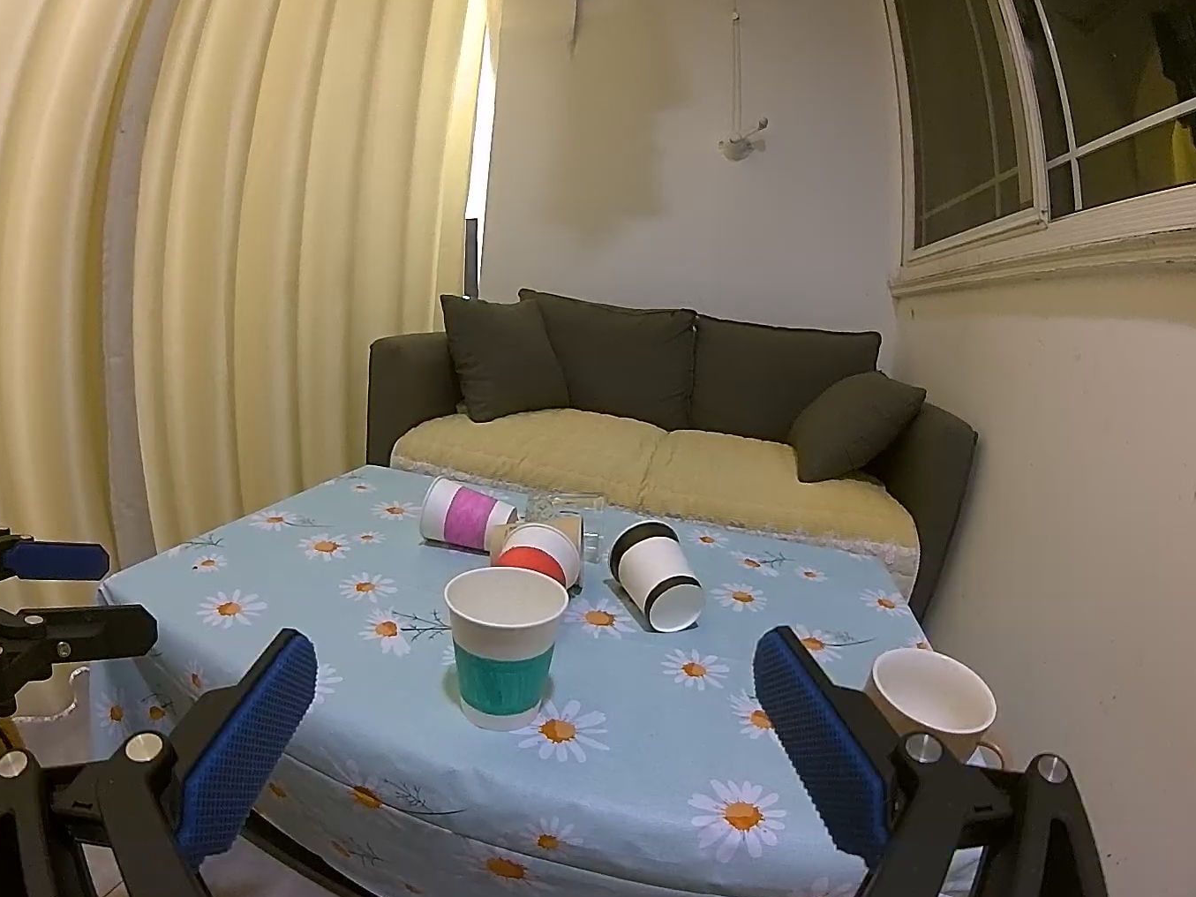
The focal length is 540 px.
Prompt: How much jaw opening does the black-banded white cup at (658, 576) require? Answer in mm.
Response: I'd estimate 64 mm.

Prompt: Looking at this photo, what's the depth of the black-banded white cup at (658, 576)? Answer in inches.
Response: It's roughly 17.8 in from the lens.

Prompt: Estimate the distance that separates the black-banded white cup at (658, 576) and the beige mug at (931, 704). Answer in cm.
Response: Best guess: 25.4 cm.

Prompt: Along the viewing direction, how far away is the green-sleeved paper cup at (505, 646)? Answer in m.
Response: It's 0.299 m away.

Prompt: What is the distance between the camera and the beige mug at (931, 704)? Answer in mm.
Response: The camera is 261 mm from the beige mug at (931, 704).

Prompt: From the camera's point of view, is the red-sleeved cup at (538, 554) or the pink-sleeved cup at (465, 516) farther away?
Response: My answer is the pink-sleeved cup.

